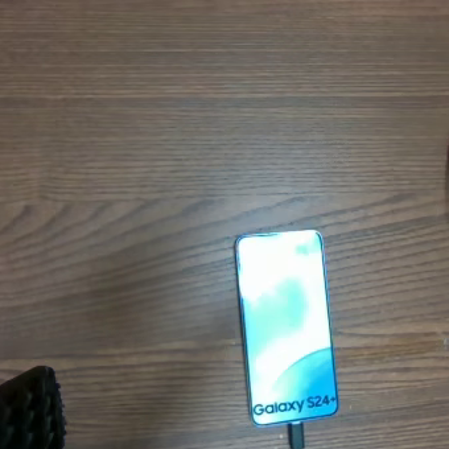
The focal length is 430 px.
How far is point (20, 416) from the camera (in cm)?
8.0
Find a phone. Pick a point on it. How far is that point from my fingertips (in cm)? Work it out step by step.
Where the fingertips would meet: pixel (263, 390), depth ≈ 9.5 cm
Phone: pixel (283, 288), depth ≈ 36.5 cm
Ahead = object depth - fingertip depth = 36.5 - 9.5 = 27.0 cm
Right of the fingertips ≈ 1.4 cm
Down from the fingertips ≈ 0.9 cm
Distance = √(ahead² + right² + down²) = √(27.0² + 1.4² + 0.9²) = 27.1 cm
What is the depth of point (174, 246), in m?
0.362
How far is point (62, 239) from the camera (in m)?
0.347
